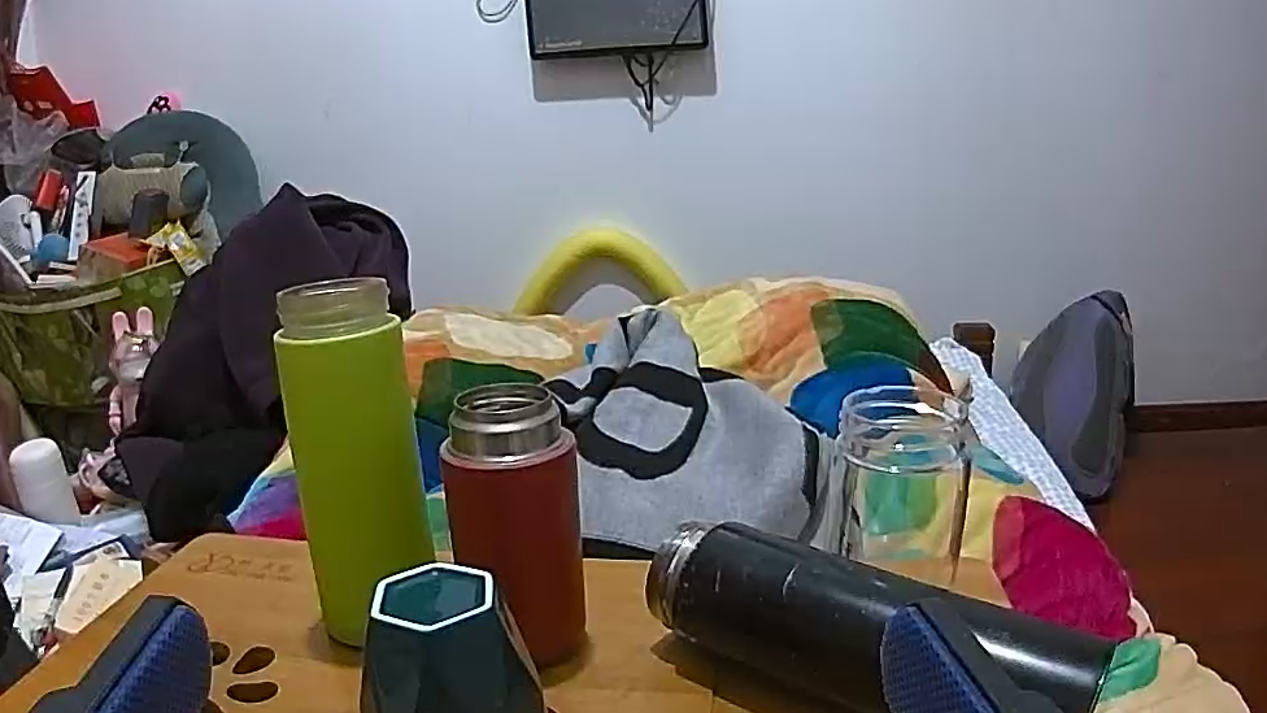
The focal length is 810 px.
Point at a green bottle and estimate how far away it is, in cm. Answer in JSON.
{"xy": [336, 344], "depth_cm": 35.0}
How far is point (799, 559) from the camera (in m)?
0.324
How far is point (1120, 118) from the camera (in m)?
1.507
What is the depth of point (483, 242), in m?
1.964
